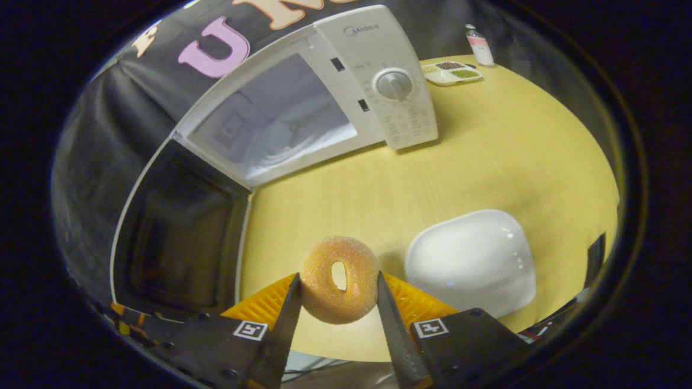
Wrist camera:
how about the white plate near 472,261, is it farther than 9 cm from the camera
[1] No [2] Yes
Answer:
[2] Yes
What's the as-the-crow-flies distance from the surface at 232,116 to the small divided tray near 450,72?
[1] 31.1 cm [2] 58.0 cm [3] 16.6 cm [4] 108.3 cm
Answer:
[2] 58.0 cm
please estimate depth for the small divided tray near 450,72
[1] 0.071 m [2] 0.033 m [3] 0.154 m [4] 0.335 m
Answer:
[4] 0.335 m
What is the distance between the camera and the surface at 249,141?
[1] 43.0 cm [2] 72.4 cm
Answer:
[1] 43.0 cm
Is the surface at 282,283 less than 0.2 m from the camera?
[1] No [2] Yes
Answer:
[2] Yes
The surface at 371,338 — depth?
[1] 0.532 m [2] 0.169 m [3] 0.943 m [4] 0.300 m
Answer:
[2] 0.169 m
